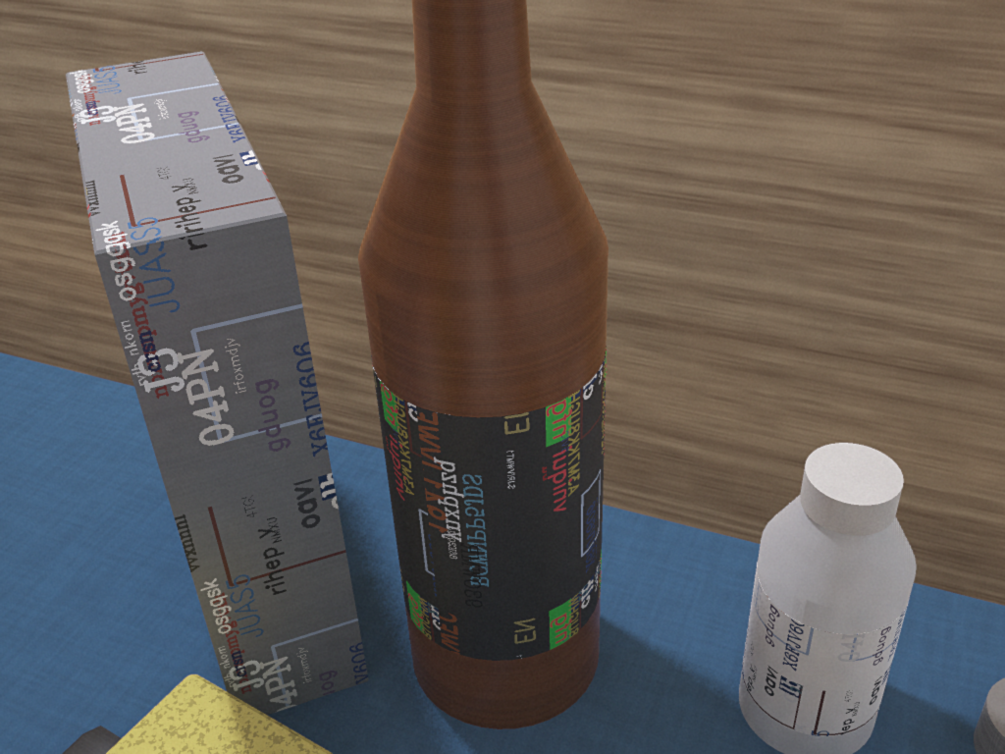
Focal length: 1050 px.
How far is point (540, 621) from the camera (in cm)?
36.7
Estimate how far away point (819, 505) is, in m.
0.331
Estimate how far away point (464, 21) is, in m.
0.265
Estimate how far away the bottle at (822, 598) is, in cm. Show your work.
Physical span ≈ 4.9 cm
Edges: (754, 588), (905, 612)
Span in the image = √((905 − 754)² + (612 − 588)²) = 153 px
Distance from the camera = focal length × physical span ÷ span in the image = 1050 × 4.9 ÷ 153 = 33.6 cm
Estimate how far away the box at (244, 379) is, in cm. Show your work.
Physical span ≈ 5.2 cm
Edges: (139, 398), (313, 368)
Span in the image = √((313 − 139)² + (398 − 368)²) = 177 px
Distance from the camera = focal length × physical span ÷ span in the image = 1050 × 5.2 ÷ 177 = 30.8 cm
